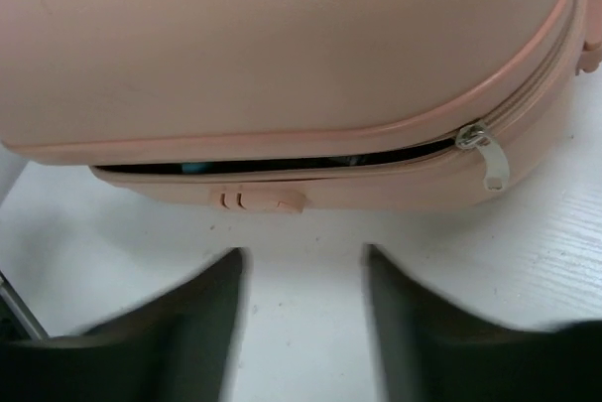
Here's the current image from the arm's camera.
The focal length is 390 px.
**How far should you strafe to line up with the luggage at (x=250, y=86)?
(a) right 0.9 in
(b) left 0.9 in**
b

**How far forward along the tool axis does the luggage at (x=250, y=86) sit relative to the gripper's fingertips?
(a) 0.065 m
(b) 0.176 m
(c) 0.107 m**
a

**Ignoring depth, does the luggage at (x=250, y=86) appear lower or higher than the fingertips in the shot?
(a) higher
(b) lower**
a

